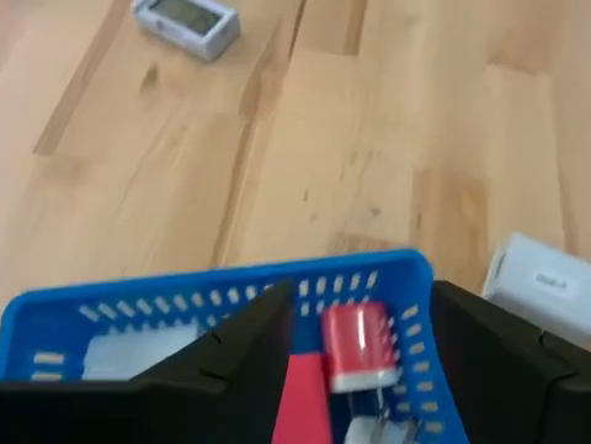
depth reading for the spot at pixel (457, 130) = 24 cm.
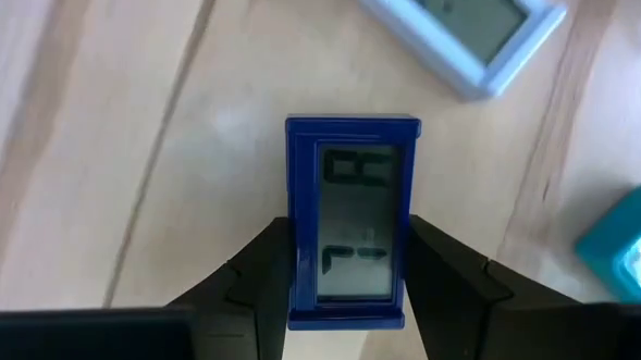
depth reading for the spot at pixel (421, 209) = 13 cm.
